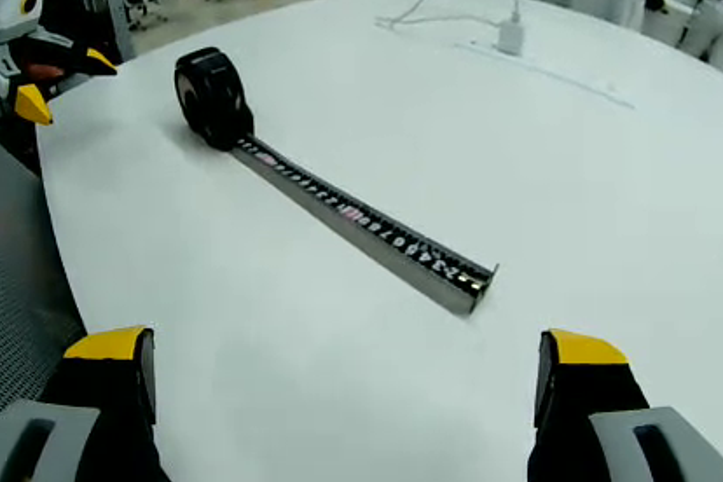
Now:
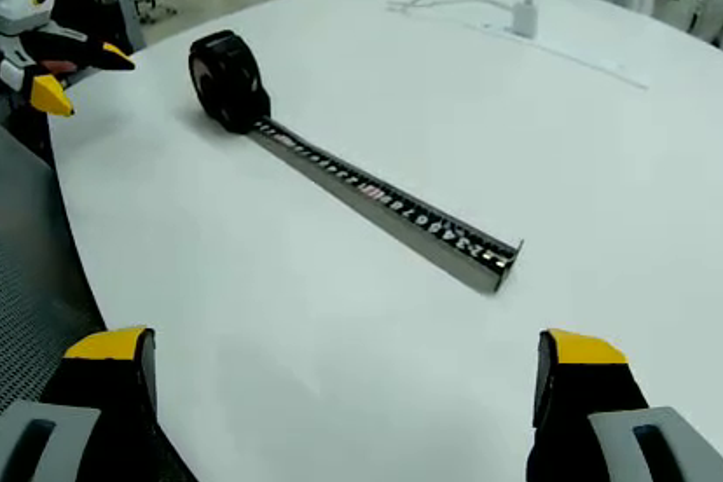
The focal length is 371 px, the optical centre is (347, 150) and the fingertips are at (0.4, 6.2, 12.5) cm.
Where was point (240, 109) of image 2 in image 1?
[223, 127]
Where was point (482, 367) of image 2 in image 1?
[457, 386]
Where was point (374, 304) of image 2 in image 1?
[350, 323]
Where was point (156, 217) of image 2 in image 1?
[139, 229]
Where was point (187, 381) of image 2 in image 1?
[174, 391]
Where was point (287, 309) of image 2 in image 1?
[266, 325]
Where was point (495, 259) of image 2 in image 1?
[470, 281]
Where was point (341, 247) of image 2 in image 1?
[319, 266]
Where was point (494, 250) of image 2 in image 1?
[470, 272]
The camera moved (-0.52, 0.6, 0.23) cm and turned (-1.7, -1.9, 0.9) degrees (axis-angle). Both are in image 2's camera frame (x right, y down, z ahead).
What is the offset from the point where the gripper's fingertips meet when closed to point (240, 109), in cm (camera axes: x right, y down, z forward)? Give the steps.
Match in image 1: (223, 127)
Lens distortion: small
With the camera's turn undone = (223, 127) rotated by (1.7, 1.9, -0.9) degrees = (236, 118)
Parallax in y = 118 - 109 = 9 px, too small to triangulate
Depth by eye: about 31.7 cm
Right of the camera: about -9.5 cm
Down from the camera: about -3.7 cm
From the fingertips = (right, down, depth) - fingertips = (-9.5, -3.7, 31.7) - (0.4, 6.2, 12.5) = (-9.9, -9.9, 19.2) cm
If I closed now, would that point be between the fingertips? no
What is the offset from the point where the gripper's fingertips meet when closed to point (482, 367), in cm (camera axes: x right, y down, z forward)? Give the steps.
Match in image 1: (457, 386)
Lens distortion: too large to triangulate
Depth by eye: about 14.4 cm
Right of the camera: about 6.4 cm
Down from the camera: about 10.2 cm
From the fingertips = (right, down, depth) - fingertips = (6.4, 10.2, 14.4) - (0.4, 6.2, 12.5) = (6.0, 4.0, 1.9) cm
If I closed now, would that point be between the fingertips? no
